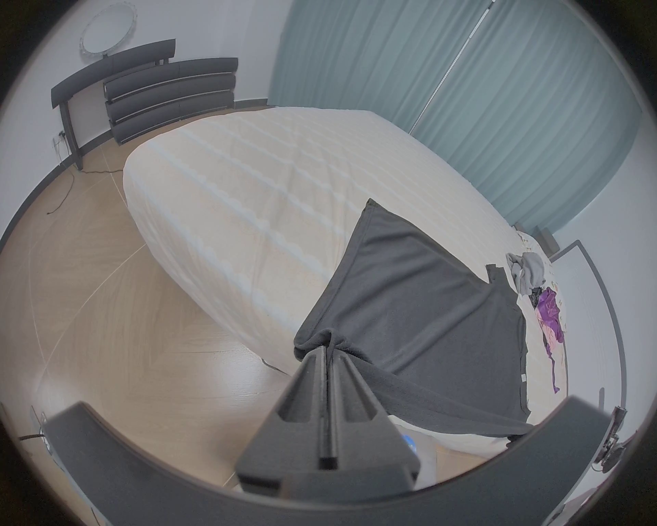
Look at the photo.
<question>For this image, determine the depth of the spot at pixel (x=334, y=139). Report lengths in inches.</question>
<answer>I'd estimate 18.6 in.</answer>
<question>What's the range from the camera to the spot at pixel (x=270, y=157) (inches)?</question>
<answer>Its depth is about 12.5 in.</answer>
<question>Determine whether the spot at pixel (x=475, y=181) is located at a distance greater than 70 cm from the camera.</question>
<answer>Yes</answer>
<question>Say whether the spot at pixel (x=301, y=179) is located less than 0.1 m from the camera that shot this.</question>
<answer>No</answer>
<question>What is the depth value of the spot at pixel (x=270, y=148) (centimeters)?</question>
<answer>Close to 33.8 cm.</answer>
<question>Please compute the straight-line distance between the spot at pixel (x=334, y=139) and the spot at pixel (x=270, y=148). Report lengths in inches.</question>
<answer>That's roughly 9.1 in.</answer>
